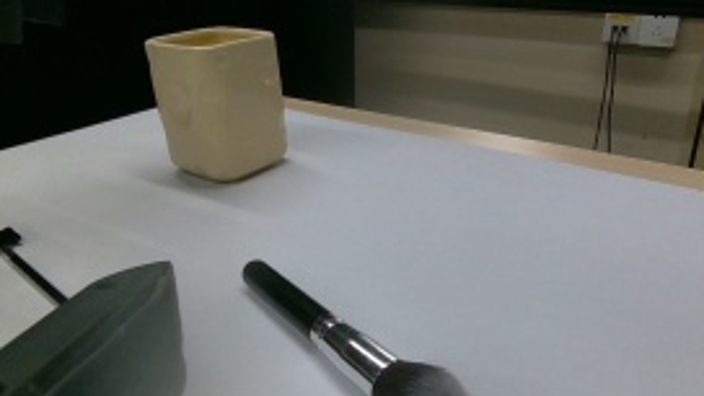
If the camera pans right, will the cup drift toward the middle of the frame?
no
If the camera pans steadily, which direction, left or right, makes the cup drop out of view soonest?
right
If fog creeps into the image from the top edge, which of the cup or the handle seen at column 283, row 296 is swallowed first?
the cup
